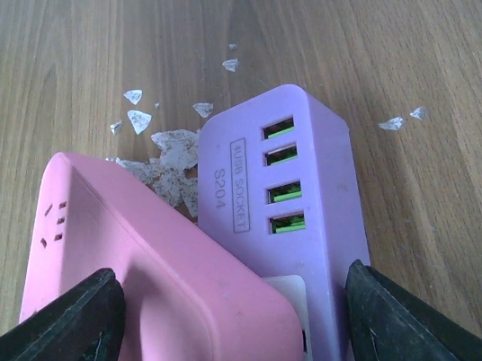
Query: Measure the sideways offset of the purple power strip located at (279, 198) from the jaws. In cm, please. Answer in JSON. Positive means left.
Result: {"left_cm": -1.3}
